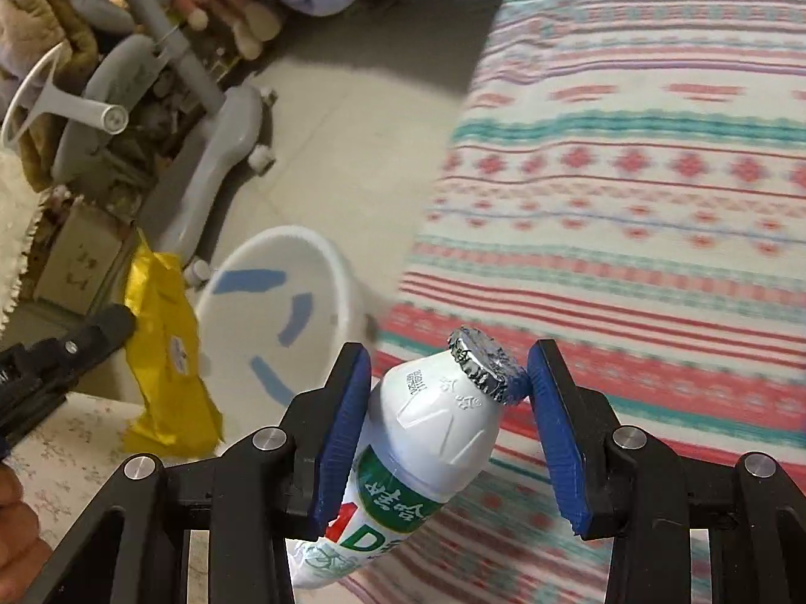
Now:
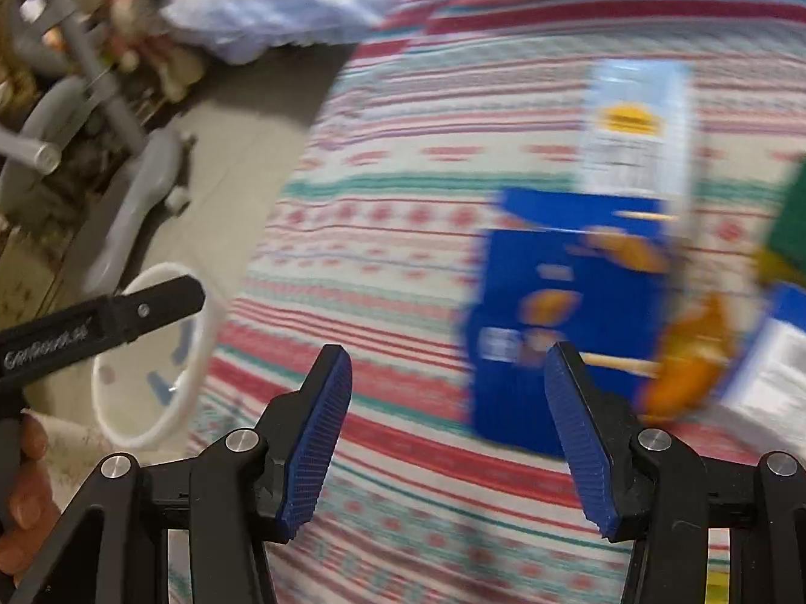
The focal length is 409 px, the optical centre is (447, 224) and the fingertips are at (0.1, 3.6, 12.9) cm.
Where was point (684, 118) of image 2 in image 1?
out of view
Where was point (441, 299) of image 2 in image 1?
[749, 275]
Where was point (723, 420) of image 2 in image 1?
out of view
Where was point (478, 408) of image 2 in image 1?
out of view
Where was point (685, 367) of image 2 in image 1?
out of view
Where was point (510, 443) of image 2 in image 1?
out of view
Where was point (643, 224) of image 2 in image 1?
out of view
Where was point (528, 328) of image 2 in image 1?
out of view
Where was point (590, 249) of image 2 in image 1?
out of view
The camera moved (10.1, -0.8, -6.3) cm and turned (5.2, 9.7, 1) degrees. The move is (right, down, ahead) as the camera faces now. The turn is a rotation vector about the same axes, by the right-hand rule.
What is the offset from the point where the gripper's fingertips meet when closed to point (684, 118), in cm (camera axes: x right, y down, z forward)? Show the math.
Match in image 1: out of view, so can't triangulate
Estimated depth ≈ 17.7 cm
Right of the camera ≈ 12.0 cm
Down from the camera ≈ -5.3 cm
Offset = (right, down, depth) - fingertips = (12.0, -5.3, 17.7) - (0.1, 3.6, 12.9) = (11.9, -8.9, 4.8) cm
Would the fingertips close on that exact spot? no
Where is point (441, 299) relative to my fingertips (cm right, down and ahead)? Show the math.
Match in image 1: (749, 275)
Lens distortion: too large to triangulate
Estimated depth ≈ 21.3 cm
Right of the camera = (x - centre x) * depth / focal length = (441 - 447) * 21.3 / 409 = -0.3 cm
Down from the camera = (y - centre y) * depth / focal length = (299 - 224) * 21.3 / 409 = 3.9 cm
Offset = (right, down, depth) - fingertips = (-0.3, 3.9, 21.3) - (0.1, 3.6, 12.9) = (-0.4, 0.3, 8.4) cm
Would the fingertips close on that exact spot? no
